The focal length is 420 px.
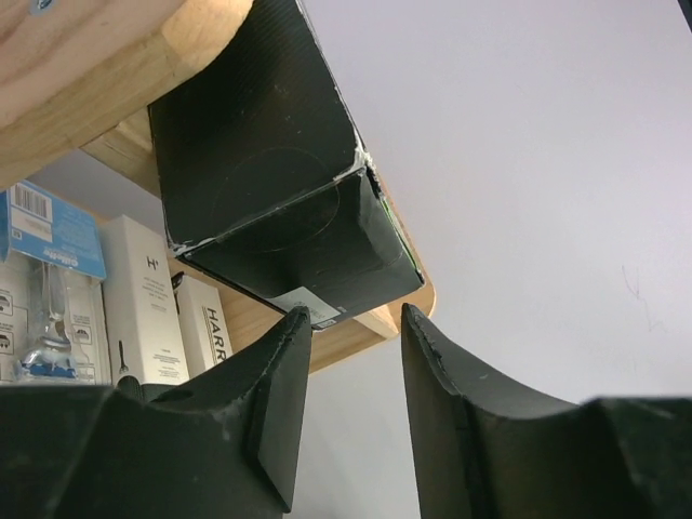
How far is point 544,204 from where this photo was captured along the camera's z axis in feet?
1.948

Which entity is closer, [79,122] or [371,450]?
[79,122]

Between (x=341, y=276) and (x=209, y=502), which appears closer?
(x=209, y=502)

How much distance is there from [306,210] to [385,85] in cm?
56.5

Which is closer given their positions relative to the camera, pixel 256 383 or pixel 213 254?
pixel 256 383

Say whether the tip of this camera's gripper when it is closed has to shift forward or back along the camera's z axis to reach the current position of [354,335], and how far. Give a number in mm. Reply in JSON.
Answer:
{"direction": "forward", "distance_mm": 306}

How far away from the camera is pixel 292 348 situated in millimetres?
108

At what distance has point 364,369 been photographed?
646 millimetres

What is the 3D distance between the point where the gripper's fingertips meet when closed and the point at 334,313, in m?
0.016

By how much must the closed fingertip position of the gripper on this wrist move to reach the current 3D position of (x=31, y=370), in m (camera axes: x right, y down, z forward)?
(-0.212, 0.054, 0.126)

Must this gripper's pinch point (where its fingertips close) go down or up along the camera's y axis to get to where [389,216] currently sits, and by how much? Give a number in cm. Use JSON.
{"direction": "up", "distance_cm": 3.1}

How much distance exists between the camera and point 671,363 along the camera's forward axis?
59.2 centimetres

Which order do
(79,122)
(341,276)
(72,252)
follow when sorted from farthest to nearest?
(72,252), (341,276), (79,122)

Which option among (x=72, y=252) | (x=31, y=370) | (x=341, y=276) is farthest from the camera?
(x=72, y=252)

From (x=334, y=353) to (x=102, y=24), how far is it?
15.46 inches

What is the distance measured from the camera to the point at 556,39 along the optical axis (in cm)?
57.2

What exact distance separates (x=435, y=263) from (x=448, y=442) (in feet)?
1.855

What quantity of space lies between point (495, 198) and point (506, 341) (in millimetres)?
209

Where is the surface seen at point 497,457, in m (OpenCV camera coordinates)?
(0.018, 0.025, 0.052)

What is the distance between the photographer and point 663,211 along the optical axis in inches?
22.56

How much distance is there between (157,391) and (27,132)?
0.925 ft

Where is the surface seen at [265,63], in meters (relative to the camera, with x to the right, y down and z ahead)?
(-0.023, -0.054, 0.114)

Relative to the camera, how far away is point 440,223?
616 millimetres

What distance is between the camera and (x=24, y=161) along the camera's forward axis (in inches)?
4.25

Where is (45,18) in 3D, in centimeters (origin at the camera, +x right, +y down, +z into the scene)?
(-7.9, -6.2, 10.8)

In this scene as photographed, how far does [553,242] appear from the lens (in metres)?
0.597

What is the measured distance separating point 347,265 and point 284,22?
72 mm
